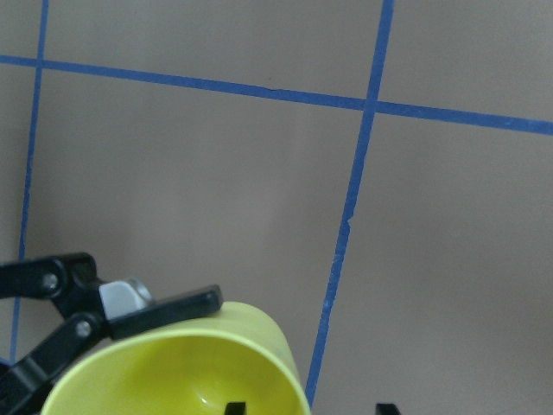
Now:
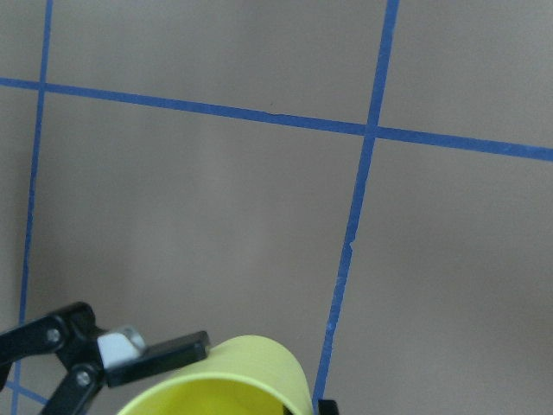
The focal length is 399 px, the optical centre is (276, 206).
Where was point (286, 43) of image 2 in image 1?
[286, 17]
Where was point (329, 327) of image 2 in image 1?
[326, 305]
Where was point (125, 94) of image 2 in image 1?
[123, 70]
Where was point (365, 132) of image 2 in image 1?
[365, 107]
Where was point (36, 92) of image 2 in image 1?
[34, 69]
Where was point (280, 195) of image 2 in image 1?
[278, 172]
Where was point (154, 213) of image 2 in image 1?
[151, 191]
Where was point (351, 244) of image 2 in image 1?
[349, 221]
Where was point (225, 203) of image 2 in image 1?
[223, 180]
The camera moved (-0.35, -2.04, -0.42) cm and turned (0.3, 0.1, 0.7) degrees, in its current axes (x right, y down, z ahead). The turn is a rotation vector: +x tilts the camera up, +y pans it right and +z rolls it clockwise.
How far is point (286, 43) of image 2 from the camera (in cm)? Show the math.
In image 1: (286, 17)
Lens distortion: small
Without the rotation = (286, 17) rotated by (-0.3, -0.1, -0.7) degrees = (283, 19)
Parallax in y = 19 - 43 = -24 px
Pixels from centre = 19 - 206 = -187 px
Depth = (focal length * move down - pixels from centre * move ahead) / parallax = (399 * (-2.04) - (-187) * (-0.42)) / (-24) = (-813.96 - 78.54) / (-24) = -892.5 / (-24) = 37.2 cm
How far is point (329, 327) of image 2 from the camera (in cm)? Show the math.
In image 1: (326, 305)
Lens distortion: small
Without the rotation = (326, 305) rotated by (-0.3, -0.1, -0.7) degrees = (327, 307)
Parallax in y = 307 - 327 = -20 px
Pixels from centre = 307 - 206 = 101 px
Depth = (focal length * move down - pixels from centre * move ahead) / parallax = (399 * (-2.04) - 101 * (-0.42)) / (-20) = (-813.96 - (-42.42)) / (-20) = -771.54 / (-20) = 38.6 cm
